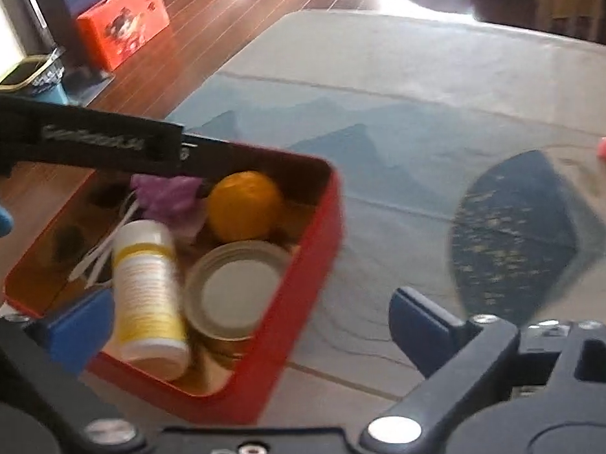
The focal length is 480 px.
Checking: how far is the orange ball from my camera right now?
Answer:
0.314 m
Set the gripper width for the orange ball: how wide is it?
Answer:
0.051 m
